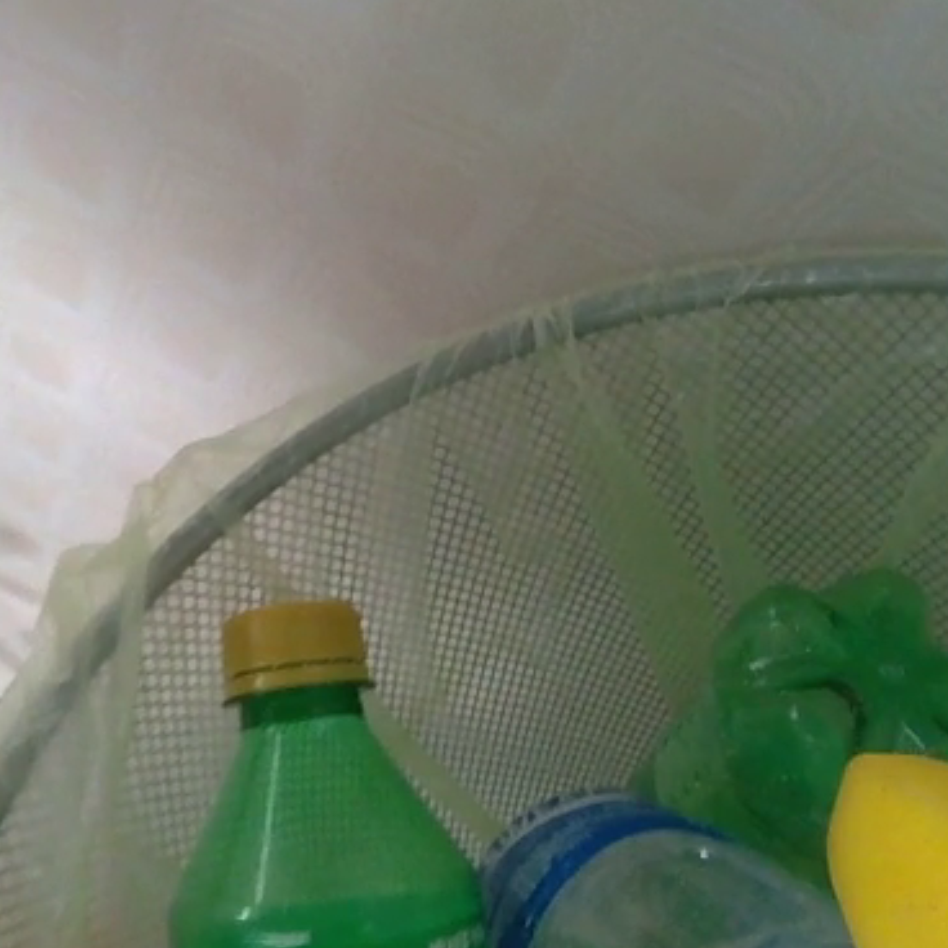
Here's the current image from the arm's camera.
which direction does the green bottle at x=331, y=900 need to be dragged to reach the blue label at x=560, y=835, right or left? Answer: Right
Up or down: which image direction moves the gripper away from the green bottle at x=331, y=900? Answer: Up
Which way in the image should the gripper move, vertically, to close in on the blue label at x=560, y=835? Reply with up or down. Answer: Down
